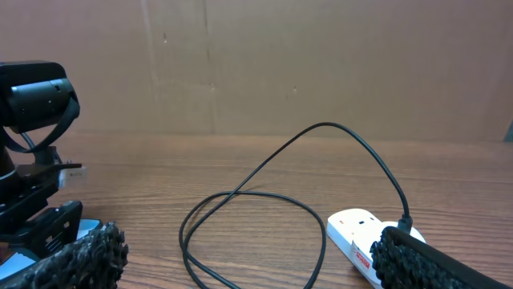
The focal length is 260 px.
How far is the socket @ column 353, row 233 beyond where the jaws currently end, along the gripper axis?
~165 mm

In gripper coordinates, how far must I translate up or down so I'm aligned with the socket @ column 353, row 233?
Down 154 mm

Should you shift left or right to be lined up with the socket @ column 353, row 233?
Right

